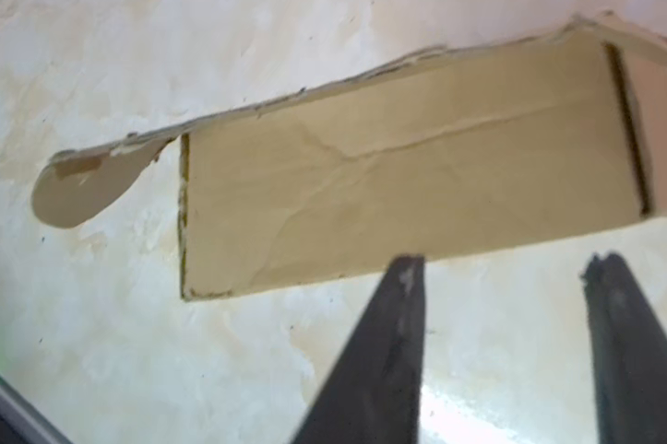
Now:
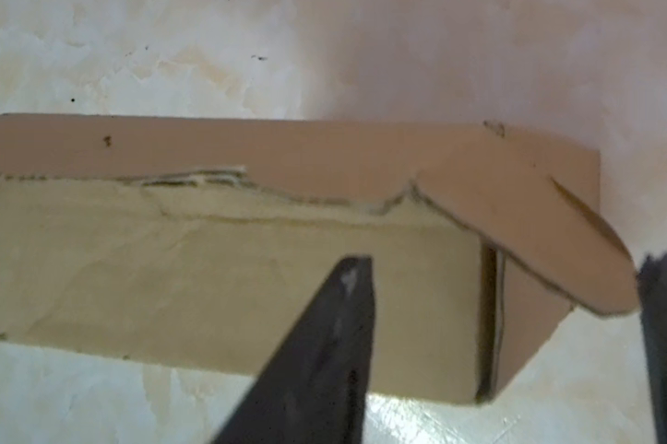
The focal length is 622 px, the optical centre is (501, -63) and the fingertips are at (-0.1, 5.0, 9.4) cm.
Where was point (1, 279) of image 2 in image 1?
[216, 249]
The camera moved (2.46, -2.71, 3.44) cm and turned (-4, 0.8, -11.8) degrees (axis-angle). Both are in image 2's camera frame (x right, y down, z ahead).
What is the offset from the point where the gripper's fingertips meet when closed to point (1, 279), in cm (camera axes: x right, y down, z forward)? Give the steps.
Match in image 1: (216, 249)
Lens distortion: small
With the camera's turn undone = (216, 249) rotated by (4, -0.8, 11.8) degrees = (161, 135)
Shift in x = 161 − 1 = 160 px
Pixels from centre = 161 − 501 = -340 px
Depth = (focal length × move right − pixels from centre × move ahead) / shift = (622 × 2.46 − (-340) × 3.44) / 160 = (1530.12 − (-1169.6)) / 160 = 2699.72 / 160 = 16.9 cm
Right of the camera ≈ -13.7 cm
Down from the camera ≈ 8.7 cm
Offset = (right, down, depth) − fingertips = (-13.7, 8.7, 16.9) − (-0.1, 5.0, 9.4) = (-13.6, 3.7, 7.5) cm
Is that point where the fingertips would close? no
